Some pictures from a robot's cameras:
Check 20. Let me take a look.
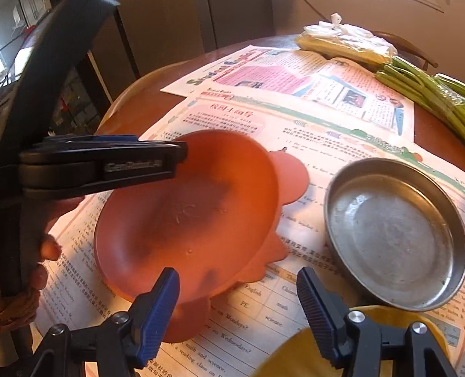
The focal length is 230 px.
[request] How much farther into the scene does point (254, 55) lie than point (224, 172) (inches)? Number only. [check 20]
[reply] 8.8
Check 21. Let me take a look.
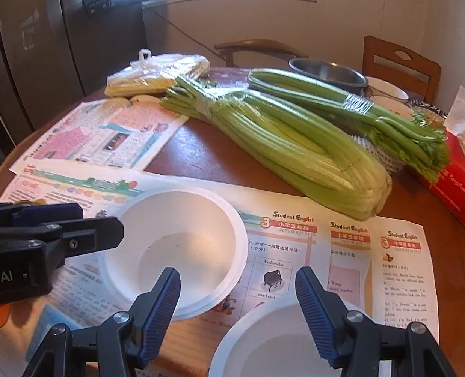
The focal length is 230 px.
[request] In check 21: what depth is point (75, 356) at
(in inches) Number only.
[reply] 2.0
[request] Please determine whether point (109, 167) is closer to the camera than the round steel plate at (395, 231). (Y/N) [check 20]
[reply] Y
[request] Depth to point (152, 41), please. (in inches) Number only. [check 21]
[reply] 43.6
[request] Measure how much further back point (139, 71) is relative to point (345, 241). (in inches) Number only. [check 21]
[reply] 9.6
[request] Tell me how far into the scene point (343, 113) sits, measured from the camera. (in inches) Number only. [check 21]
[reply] 10.5
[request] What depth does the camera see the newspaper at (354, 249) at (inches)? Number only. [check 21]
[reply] 7.7
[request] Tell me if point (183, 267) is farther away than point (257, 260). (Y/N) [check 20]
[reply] Y
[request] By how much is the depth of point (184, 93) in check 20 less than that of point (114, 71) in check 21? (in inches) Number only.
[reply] 22.9
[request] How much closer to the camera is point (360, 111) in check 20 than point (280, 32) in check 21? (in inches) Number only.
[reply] 27.9
